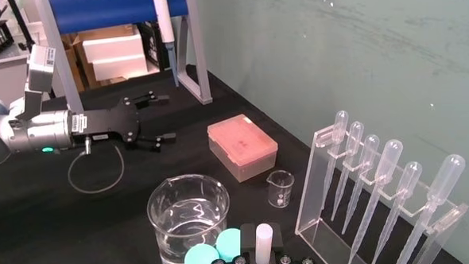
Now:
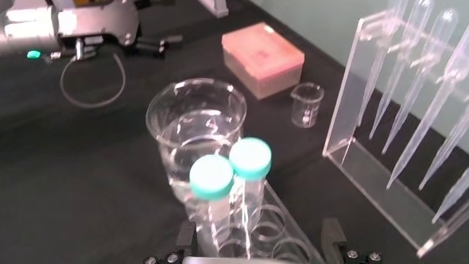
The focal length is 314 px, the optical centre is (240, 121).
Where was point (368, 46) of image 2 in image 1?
[323, 151]
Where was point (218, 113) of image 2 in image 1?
[206, 201]
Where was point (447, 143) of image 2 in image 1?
[385, 229]
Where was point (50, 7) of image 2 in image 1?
[66, 111]
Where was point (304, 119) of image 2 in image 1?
[279, 201]
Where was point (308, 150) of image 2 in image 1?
[283, 229]
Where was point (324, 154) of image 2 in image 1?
[296, 233]
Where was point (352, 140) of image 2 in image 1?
[320, 219]
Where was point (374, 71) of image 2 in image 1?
[330, 168]
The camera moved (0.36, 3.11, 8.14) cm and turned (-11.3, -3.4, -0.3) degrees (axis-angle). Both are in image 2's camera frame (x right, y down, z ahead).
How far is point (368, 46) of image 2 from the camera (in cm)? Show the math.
In image 1: (323, 151)
Lens distortion: small
Without the rotation = (323, 151) rotated by (11.3, 3.4, 0.3) degrees = (343, 89)
Shift in y = 89 − 46 = 43 px
Pixels from centre = 89 − 121 = -32 px
Depth = (focal length × move down − pixels from centre × move ahead) ÷ shift = (314 × 3.11 − (-32) × 8.14) ÷ 43 = (976.54 − (-260.48)) ÷ 43 = 1237.02 ÷ 43 = 28.8 cm
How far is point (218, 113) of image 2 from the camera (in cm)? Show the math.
In image 1: (206, 201)
Lens distortion: small
Without the rotation = (206, 201) rotated by (11.3, 3.4, 0.3) degrees = (225, 137)
Shift in y = 137 − 113 = 24 px
Pixels from centre = 137 − 121 = 16 px
Depth = (focal length × move down − pixels from centre × move ahead) ÷ shift = (314 × 3.11 − 16 × 8.14) ÷ 24 = (976.54 − 130.24) ÷ 24 = 846.3 ÷ 24 = 35.3 cm
